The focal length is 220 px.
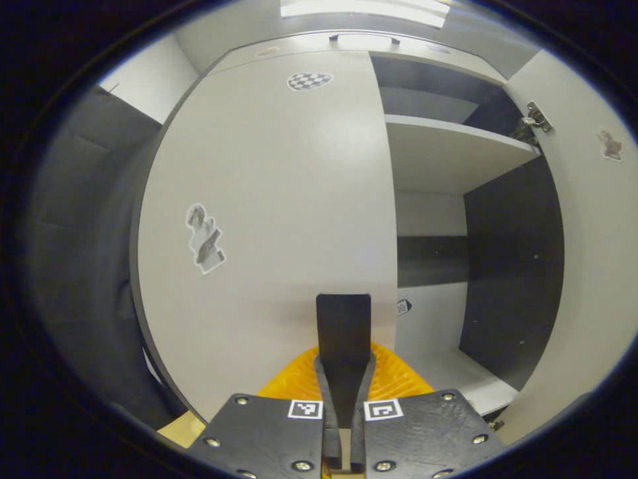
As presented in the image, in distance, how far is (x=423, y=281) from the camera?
1.375 feet

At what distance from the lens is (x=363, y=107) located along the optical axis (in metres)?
0.163

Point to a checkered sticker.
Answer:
[309, 81]

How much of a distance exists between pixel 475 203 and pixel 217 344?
511mm

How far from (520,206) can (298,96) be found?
36.0cm

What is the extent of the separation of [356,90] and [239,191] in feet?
0.541

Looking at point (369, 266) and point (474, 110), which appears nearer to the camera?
point (369, 266)

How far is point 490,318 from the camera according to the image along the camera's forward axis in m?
0.291

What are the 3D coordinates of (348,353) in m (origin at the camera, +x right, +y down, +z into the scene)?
(0.015, 0.075, 0.106)

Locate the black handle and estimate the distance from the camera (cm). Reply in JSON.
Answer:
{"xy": [345, 332], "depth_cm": 10.8}

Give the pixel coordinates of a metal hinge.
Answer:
[533,120]

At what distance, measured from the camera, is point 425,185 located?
0.381m

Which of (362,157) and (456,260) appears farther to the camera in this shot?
(456,260)

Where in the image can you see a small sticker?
[609,144]

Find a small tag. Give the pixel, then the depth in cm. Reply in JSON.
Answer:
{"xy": [403, 307], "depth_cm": 42.5}

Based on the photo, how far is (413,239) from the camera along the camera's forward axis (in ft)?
1.390

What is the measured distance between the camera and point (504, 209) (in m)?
0.262

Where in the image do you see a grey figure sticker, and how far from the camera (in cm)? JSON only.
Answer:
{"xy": [205, 238], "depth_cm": 16.4}

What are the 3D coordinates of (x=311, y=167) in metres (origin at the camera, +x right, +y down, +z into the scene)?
(-0.007, -0.064, 0.160)

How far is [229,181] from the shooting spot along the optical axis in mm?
167

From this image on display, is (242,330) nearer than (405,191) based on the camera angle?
Yes

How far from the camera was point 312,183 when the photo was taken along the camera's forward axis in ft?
0.521

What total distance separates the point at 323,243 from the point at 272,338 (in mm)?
95
